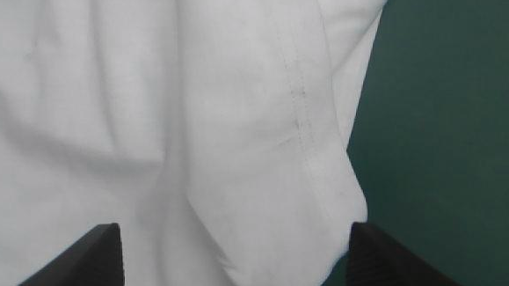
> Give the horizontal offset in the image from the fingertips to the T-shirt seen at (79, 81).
8.5 cm to the left
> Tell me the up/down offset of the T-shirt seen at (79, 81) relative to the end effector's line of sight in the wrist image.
1.7 cm up
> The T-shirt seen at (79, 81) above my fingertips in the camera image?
yes
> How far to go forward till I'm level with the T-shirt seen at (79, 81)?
14.0 cm
